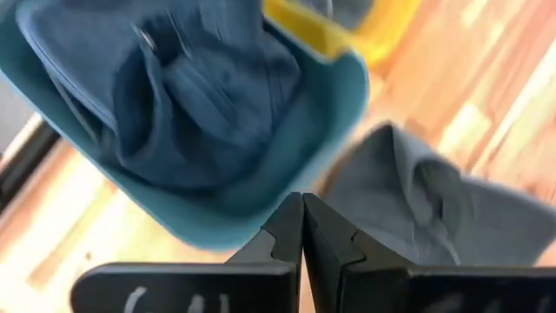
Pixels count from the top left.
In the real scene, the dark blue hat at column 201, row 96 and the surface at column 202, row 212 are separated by 9.5 cm, point to point.
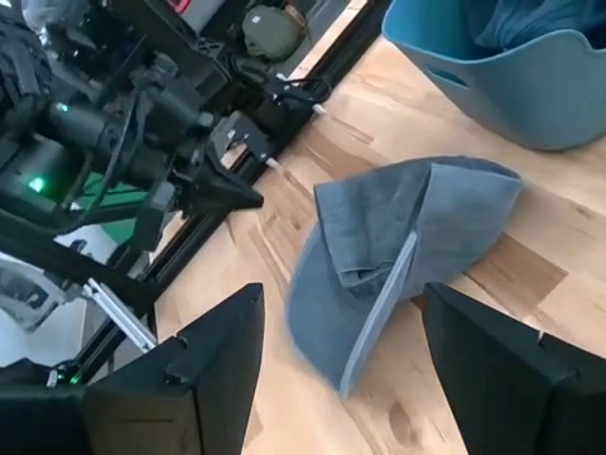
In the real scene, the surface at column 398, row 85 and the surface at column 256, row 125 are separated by 22.5 cm, point to point.
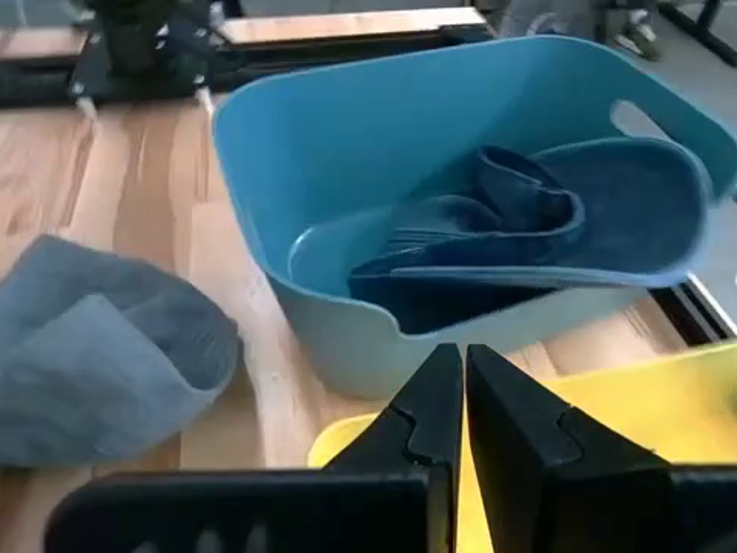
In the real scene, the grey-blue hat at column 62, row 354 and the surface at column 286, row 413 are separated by 12.0 cm, point to point.
